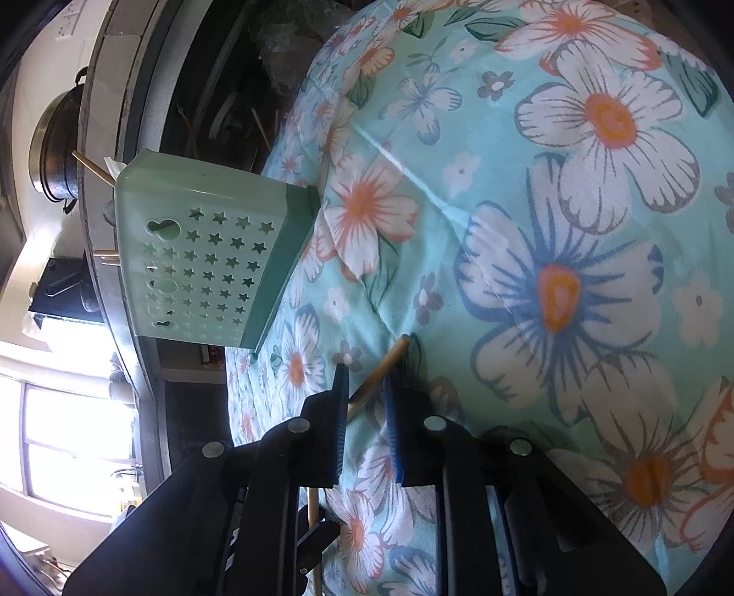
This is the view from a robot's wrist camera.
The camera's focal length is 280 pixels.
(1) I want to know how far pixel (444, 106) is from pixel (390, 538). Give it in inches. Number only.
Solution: 7.4
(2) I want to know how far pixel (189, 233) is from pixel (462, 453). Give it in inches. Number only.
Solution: 7.5
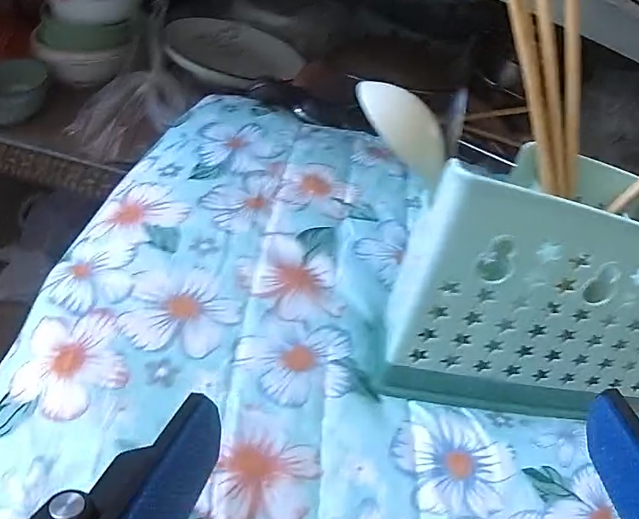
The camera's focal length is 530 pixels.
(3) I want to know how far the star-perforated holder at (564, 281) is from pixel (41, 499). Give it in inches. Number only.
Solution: 10.5
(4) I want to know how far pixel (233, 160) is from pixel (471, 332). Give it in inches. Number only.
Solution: 9.1
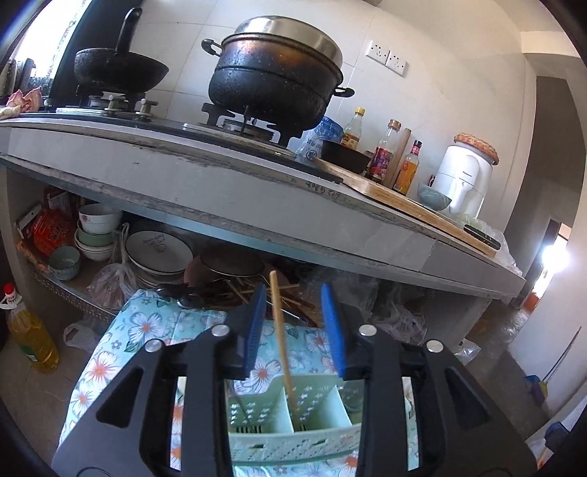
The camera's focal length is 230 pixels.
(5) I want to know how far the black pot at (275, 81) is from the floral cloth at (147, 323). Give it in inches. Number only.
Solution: 18.2
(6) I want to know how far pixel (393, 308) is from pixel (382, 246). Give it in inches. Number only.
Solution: 18.1
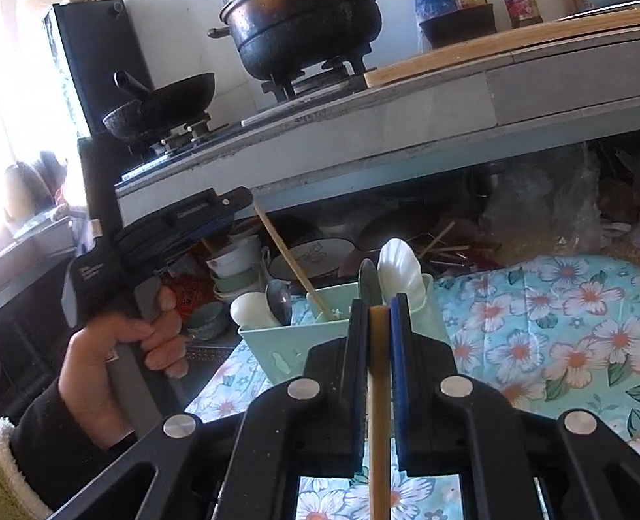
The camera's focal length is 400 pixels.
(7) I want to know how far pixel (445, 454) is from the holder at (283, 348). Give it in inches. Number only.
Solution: 12.0
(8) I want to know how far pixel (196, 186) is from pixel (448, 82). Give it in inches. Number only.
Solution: 14.7
